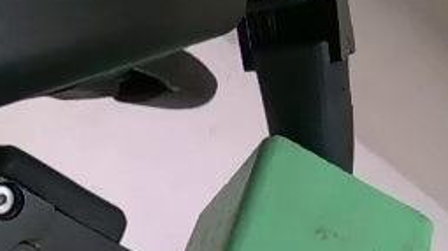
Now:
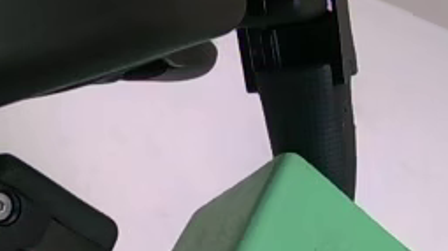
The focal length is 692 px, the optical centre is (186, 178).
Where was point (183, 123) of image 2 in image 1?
[186, 203]
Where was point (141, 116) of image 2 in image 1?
[154, 190]
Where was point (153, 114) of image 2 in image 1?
[164, 190]
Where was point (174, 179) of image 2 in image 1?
[175, 249]
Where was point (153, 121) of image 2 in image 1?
[163, 196]
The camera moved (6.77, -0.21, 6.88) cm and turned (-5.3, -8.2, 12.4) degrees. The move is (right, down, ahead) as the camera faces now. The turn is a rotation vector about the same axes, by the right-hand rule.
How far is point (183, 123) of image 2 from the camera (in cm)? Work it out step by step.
Match in image 1: (186, 203)
Lens distortion: small
With the camera's turn undone = (186, 203) rotated by (5.3, 8.2, -12.4) degrees = (284, 128)
Shift in x = 284 - 183 = 101 px
Pixels from centre = 284 - 186 = 98 px
Depth = (focal length * move right - pixels from centre * move ahead) / shift = (692 * 6.77 - 98 * 6.88) / 101 = (4684.84 - 674.24) / 101 = 4010.6 / 101 = 39.7 cm
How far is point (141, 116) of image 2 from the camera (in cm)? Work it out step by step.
Match in image 1: (154, 190)
Lens distortion: small
With the camera's turn undone = (154, 190) rotated by (5.3, 8.2, -12.4) degrees = (249, 122)
Shift in x = 249 - 141 = 108 px
Pixels from centre = 249 - 186 = 63 px
Depth = (focal length * move right - pixels from centre * move ahead) / shift = (692 * 6.77 - 63 * 6.88) / 108 = (4684.84 - 433.44) / 108 = 4251.4 / 108 = 39.4 cm
